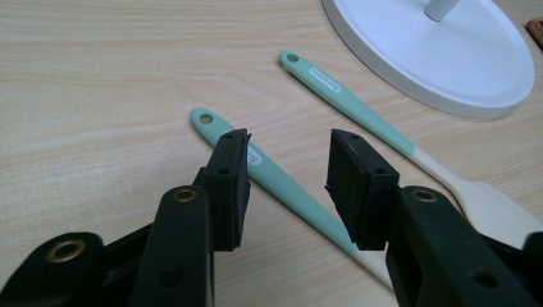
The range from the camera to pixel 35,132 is 127 millimeters.
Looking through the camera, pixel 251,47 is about 187 millimeters away.
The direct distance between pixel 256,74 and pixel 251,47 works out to 23 millimeters.
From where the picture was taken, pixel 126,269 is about 64 millimeters away.
